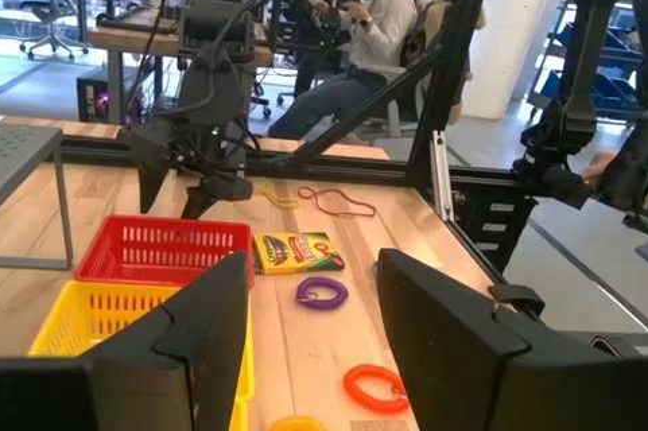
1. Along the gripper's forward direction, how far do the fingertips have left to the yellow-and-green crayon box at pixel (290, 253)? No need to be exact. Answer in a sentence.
In the gripper's forward direction, the gap from the tips to the yellow-and-green crayon box at pixel (290, 253) measures 37cm.
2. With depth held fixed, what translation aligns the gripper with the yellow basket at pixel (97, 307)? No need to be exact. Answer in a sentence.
The alignment correction needed for the yellow basket at pixel (97, 307) in the gripper's frame is 17cm to the left and 16cm down.
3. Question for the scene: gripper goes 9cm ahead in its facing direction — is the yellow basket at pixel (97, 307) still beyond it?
Yes
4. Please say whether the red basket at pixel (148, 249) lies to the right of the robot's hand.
No
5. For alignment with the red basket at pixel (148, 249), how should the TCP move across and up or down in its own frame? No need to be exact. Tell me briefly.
The gripper should go 15cm to the left and 16cm down.
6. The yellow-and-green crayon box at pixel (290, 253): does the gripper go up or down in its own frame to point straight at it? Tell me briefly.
The gripper should go down.
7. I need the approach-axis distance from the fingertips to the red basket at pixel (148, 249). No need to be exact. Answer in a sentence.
For the fingertips to be even with the red basket at pixel (148, 249), the arm must advance 33cm.
